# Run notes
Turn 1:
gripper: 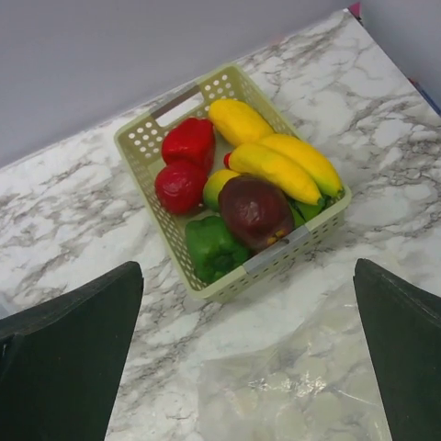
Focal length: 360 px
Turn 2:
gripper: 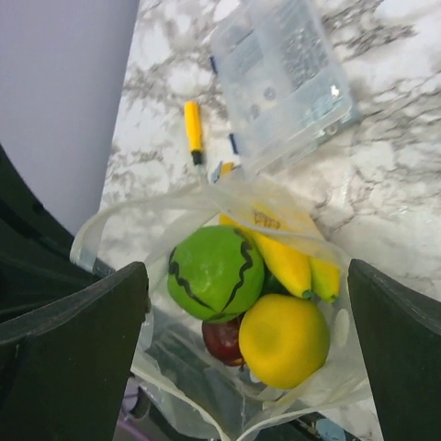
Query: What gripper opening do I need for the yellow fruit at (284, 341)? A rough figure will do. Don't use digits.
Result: seventy millimetres
